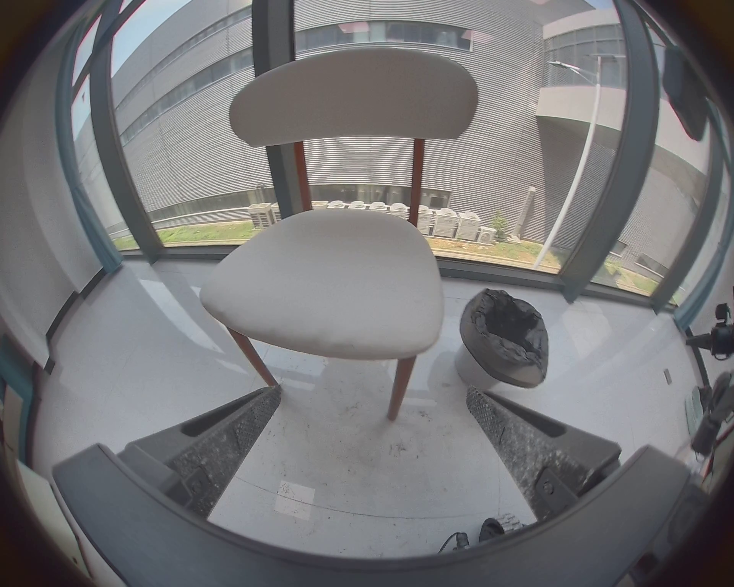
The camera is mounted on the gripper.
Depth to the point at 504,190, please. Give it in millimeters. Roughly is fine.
681 millimetres
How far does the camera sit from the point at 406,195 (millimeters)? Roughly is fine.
794 millimetres
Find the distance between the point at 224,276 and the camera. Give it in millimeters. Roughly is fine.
292 millimetres
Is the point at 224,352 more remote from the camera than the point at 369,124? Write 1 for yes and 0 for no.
1
